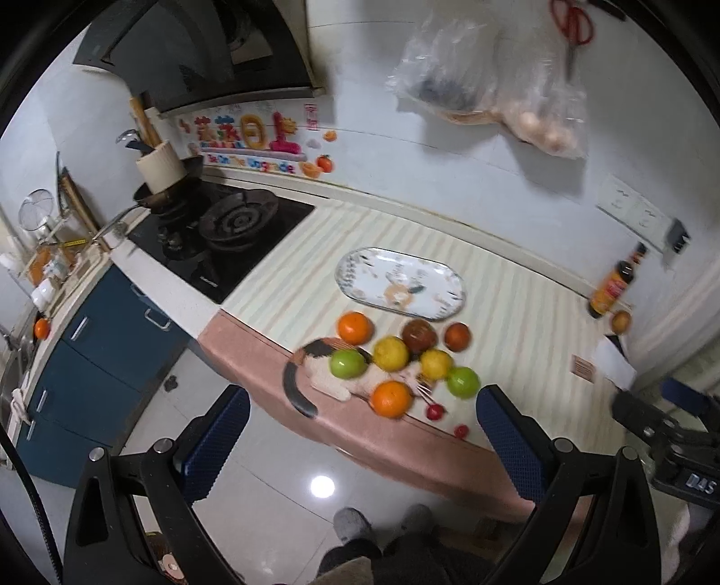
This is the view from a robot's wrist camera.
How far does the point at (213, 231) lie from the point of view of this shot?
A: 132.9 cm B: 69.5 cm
B
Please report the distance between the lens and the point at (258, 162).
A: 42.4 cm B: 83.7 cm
B
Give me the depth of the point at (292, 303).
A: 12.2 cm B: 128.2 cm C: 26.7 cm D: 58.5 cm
D
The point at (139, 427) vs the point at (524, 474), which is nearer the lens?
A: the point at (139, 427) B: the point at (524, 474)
B
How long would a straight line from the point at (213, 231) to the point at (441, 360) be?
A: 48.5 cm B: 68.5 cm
B
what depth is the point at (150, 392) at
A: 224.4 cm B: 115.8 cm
B
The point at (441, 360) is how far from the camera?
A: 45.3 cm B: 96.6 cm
A
